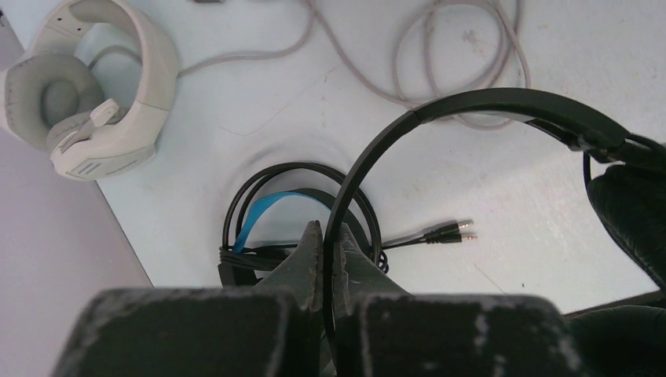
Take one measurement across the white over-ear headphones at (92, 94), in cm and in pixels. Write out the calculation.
Real span ≈ 17.9 cm
Edge pixels: (46, 151), (152, 21)
Apparent span = sqrt((152 - 46)^2 + (151 - 21)^2) = 168 px
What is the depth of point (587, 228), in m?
0.293
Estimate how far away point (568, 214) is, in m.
0.296
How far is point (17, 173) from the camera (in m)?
0.463
